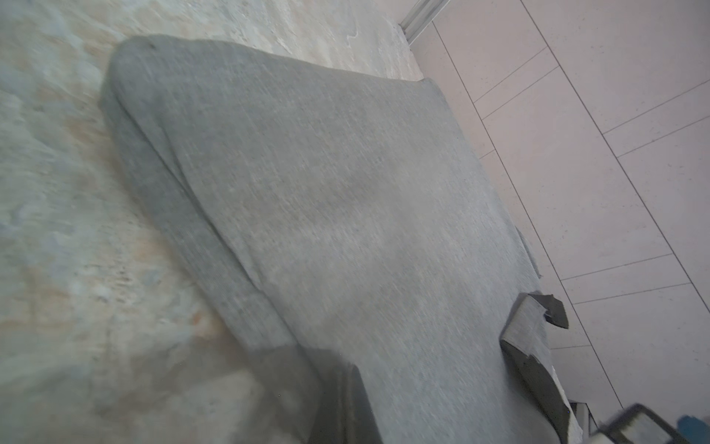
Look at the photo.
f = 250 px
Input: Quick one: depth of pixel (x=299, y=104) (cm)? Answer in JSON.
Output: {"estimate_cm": 13.4}
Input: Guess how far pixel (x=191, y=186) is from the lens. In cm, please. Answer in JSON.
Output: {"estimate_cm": 8.8}
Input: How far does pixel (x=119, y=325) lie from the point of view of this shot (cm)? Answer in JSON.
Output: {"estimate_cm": 8.0}
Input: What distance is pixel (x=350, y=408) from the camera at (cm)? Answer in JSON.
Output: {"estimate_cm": 7.0}
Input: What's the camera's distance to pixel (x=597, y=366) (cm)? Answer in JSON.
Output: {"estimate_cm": 38.1}
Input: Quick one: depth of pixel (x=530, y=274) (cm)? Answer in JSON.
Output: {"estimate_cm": 30.9}
